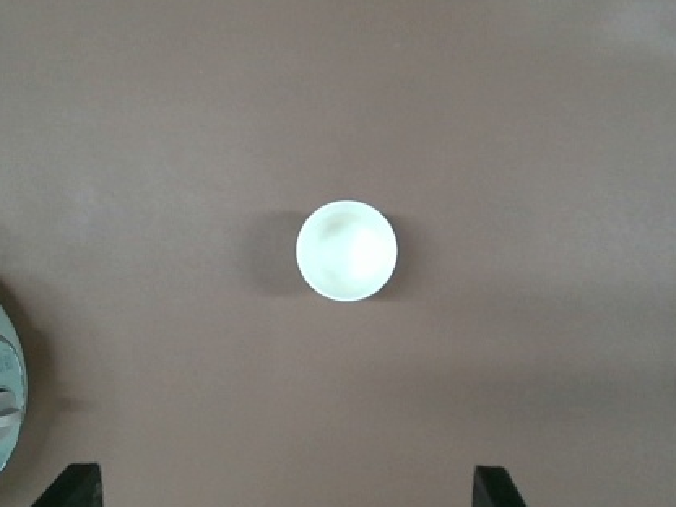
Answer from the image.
<question>How far away from the viewer does the spot at (429,148) sit? A rough figure will do.</question>
<answer>57 centimetres</answer>
<question>Check whether the distance from the camera to the spot at (397,190) is below 100 centimetres. Write 1 for yes and 0 for no.</question>
<answer>1</answer>
<question>Tell me the distance between the spot at (507,394) and the spot at (493,359). A rough figure will do.</question>
<answer>3 centimetres</answer>
<question>In three-dimensional space, how far apart are the spot at (528,267) and the spot at (207,439)? A rough figure will do.</question>
<answer>33 centimetres</answer>
<question>Work out how far the spot at (207,439) is from the camera's viewpoint. A rough figure will do.</question>
<answer>56 centimetres</answer>
<question>How far are the spot at (307,150) and the spot at (429,148) from each other? A rough figure will do.</question>
<answer>11 centimetres</answer>
<question>Please tell me the depth of the spot at (307,150) as seen from the camera. A rough figure will do.</question>
<answer>57 centimetres</answer>
